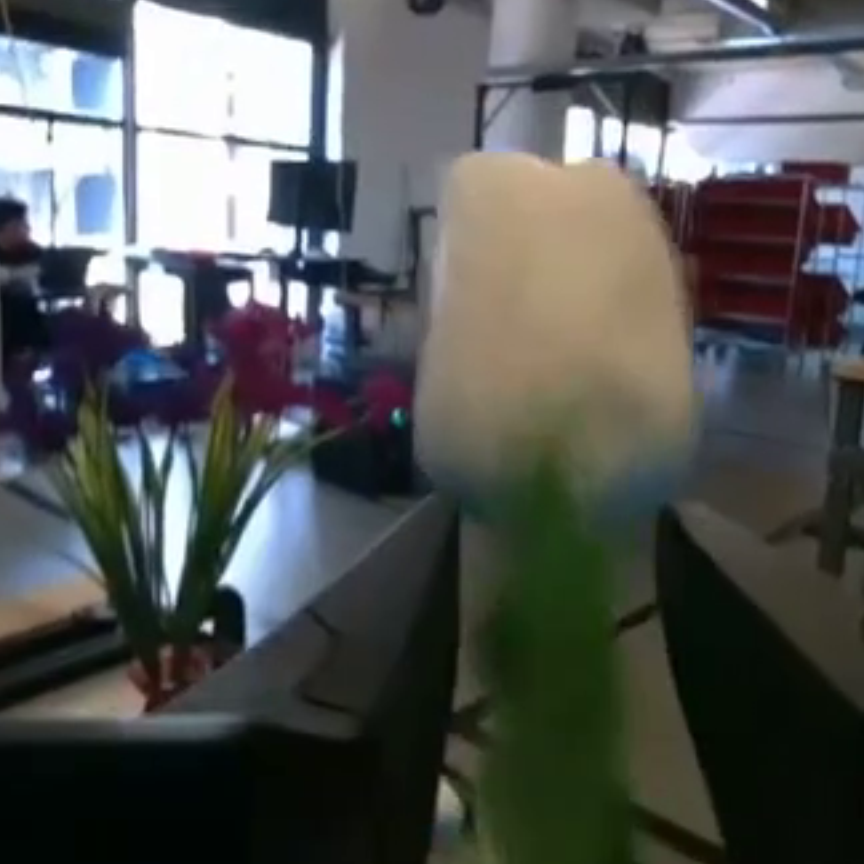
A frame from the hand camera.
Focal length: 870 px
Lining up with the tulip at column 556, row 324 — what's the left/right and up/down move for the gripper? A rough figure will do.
About 0 cm left and 3 cm up.
